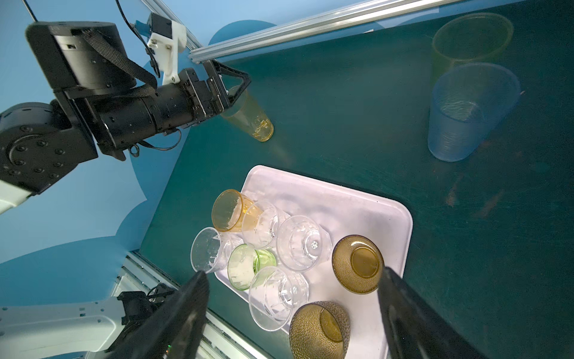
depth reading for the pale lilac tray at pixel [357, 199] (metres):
0.401
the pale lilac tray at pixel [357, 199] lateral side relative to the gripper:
right
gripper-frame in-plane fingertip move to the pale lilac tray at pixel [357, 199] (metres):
right 0.142; down 0.150
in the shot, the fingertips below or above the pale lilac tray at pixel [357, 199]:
below
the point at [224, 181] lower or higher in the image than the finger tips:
higher
